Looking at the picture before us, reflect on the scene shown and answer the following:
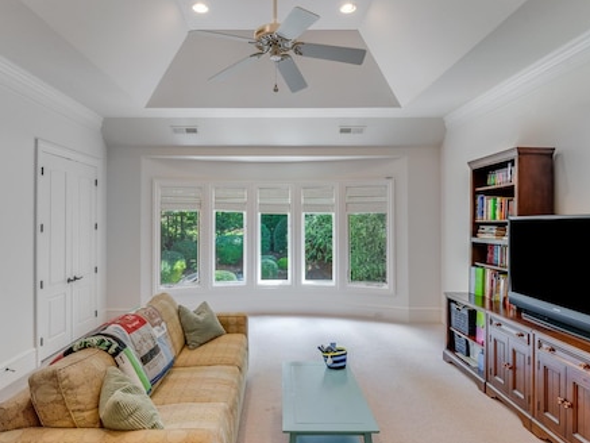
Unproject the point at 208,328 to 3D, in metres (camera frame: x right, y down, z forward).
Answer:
(-0.77, 0.95, 3.29)

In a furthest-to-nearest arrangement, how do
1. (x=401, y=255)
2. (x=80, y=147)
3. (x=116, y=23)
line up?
(x=401, y=255), (x=80, y=147), (x=116, y=23)

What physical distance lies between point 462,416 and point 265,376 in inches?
68.6

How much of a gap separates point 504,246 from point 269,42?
2.83m

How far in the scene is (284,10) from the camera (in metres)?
3.73

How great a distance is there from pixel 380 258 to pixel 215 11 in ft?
13.5

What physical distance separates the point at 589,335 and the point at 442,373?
153cm

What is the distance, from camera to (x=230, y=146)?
595 cm

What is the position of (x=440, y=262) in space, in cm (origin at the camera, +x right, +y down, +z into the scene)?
(218, 64, 581)

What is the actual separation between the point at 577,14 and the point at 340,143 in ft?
11.1

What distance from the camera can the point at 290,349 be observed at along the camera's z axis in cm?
444

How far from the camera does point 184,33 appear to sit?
13.2 ft

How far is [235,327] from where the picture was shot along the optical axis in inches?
141

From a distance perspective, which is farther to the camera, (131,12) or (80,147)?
(80,147)

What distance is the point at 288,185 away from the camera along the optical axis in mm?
6395

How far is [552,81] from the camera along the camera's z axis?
3548 mm

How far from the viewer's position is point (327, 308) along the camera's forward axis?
6160 mm

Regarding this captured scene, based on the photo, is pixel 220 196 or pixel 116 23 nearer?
pixel 116 23

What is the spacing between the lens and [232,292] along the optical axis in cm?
620

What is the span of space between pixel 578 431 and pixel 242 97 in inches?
173

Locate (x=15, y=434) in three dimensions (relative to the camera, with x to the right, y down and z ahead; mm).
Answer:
(-1187, 904, 1521)

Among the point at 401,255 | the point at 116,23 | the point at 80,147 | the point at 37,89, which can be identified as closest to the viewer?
the point at 116,23

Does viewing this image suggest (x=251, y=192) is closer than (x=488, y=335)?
No
